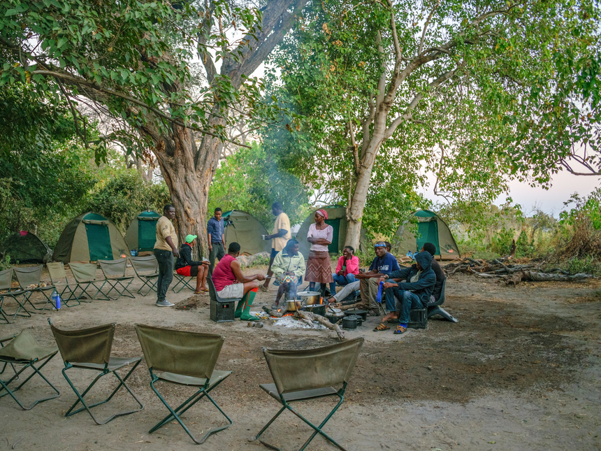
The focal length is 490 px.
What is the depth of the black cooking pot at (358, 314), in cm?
713.7
